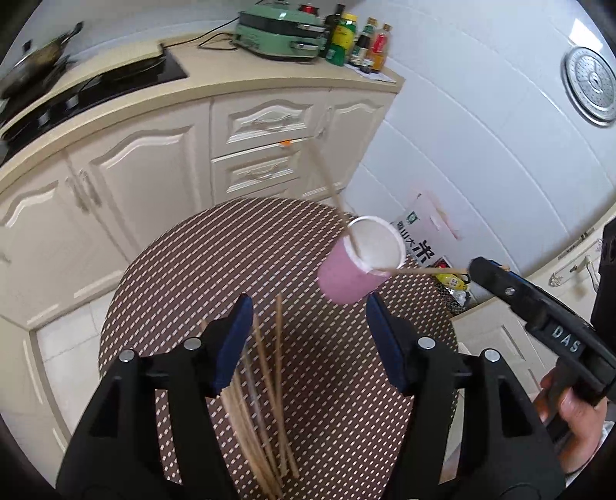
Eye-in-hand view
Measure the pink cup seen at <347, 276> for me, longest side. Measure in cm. about 13.0 centimeters
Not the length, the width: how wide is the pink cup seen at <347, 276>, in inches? about 2.8 inches
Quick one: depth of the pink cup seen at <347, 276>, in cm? about 27.0 centimeters
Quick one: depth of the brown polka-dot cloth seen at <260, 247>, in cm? about 34.4 centimeters
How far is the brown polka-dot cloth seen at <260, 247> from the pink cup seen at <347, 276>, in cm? about 14.1 centimeters
